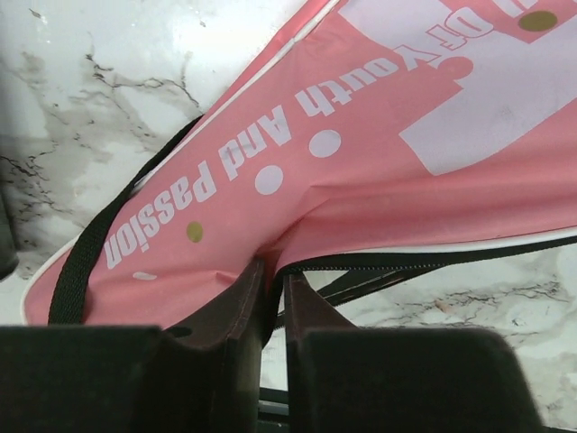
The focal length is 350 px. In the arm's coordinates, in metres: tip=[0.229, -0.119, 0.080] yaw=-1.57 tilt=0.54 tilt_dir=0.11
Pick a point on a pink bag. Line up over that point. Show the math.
Pink bag: pixel (399, 131)
Spot straight below the gripper: (275, 265)
Gap right in the picture ≈ 0.048 m
Gap up in the picture ≈ 0.054 m
Picture right, in the arm's axes = (cos(yaw), sin(yaw)) = (cos(-1.57), sin(-1.57)) = (0.001, -1.000)
Picture up, in the arm's axes = (-sin(yaw), cos(yaw)) = (1.000, 0.001)
Move = gap right × picture right + gap up × picture up = 0.048 × (0.001, -1.000) + 0.054 × (1.000, 0.001) = (0.054, -0.048) m
New position = tip + move = (0.229, -0.119) + (0.054, -0.048) = (0.283, -0.167) m
Distance to move = √(0.054² + (-0.048)²) = 0.072 m
Lined up already (within 0.02 m)? 0.072 ≥ 0.02, so no
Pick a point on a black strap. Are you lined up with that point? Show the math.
Black strap: pixel (68, 298)
Spot straight below the gripper: (275, 265)
Gap right in the picture ≈ -0.118 m
Gap up in the picture ≈ -0.038 m
Picture right, in the arm's axes = (cos(yaw), sin(yaw)) = (cos(-1.57), sin(-1.57)) = (0.001, -1.000)
Picture up, in the arm's axes = (-sin(yaw), cos(yaw)) = (1.000, 0.001)
Move = gap right × picture right + gap up × picture up = -0.118 × (0.001, -1.000) + (-0.038) × (1.000, 0.001) = (-0.038, 0.118) m
New position = tip + move = (0.229, -0.119) + (-0.038, 0.118) = (0.191, -0.001) m
Distance to move = √((-0.038)² + 0.118²) = 0.124 m
Lined up (within 0.02 m)? 0.124 ≥ 0.02, so no
